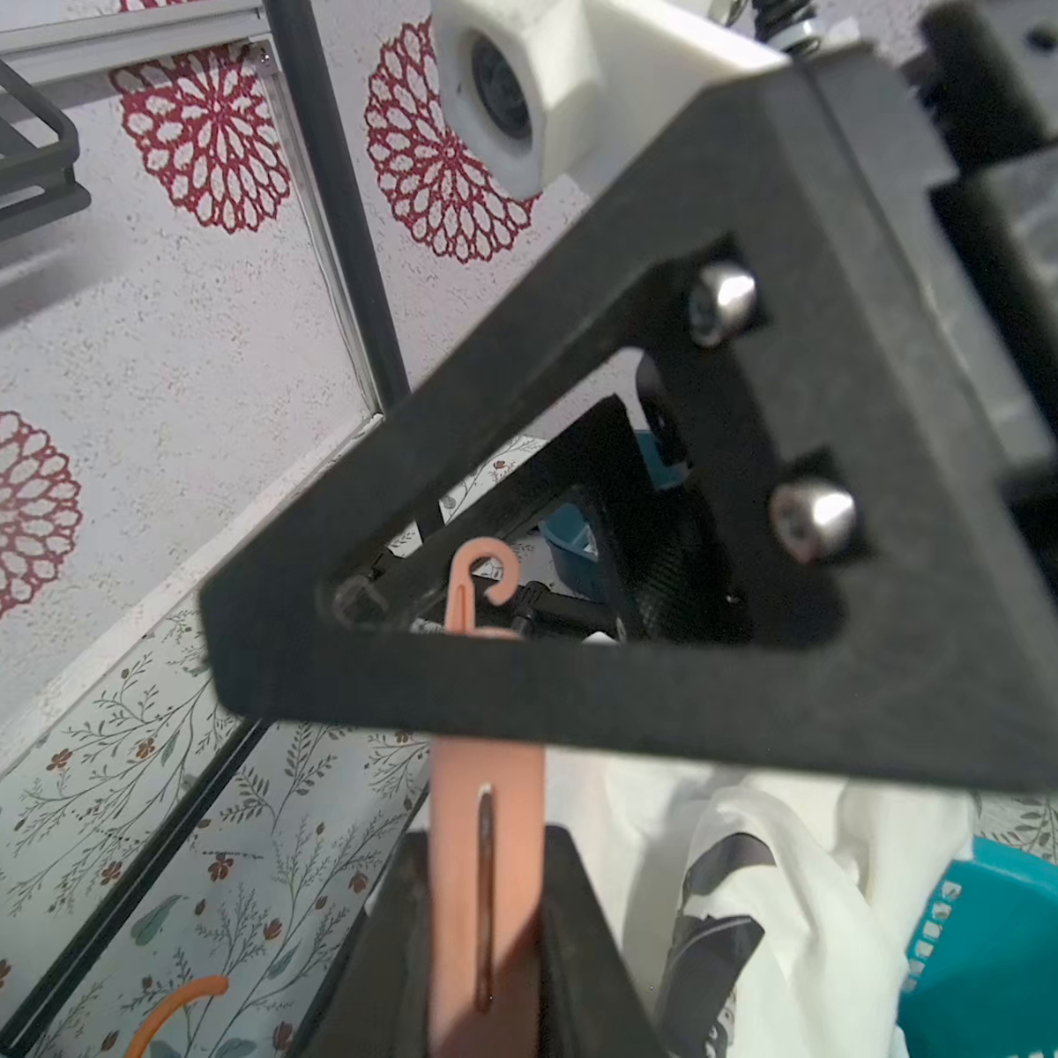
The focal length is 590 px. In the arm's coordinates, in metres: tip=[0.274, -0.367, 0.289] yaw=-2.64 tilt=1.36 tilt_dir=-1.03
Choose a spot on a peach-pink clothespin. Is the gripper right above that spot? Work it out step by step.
Peach-pink clothespin: pixel (507, 828)
Where the gripper would land: (499, 858)
Gap right in the image: about 0.005 m
Gap up in the image: about -0.006 m, ignoring height (the point only appears above the landing spot because of the viewpoint)
Image right, in the arm's axes = (cos(yaw), sin(yaw)) = (cos(-2.64), sin(-2.64)) = (-0.877, -0.481)
Image up, in the arm's axes = (-sin(yaw), cos(yaw)) = (0.481, -0.877)
Move = gap right * image right + gap up * image up = 0.005 * (-0.877, -0.481) + (-0.006) * (0.481, -0.877) = (-0.007, 0.003) m
Goal = tip + move = (0.274, -0.367) + (-0.007, 0.003) = (0.267, -0.364) m
Distance to move = sqrt((-0.007)^2 + 0.003^2) = 0.008 m
Lined up (within 0.02 m)? 0.008 < 0.02, so yes
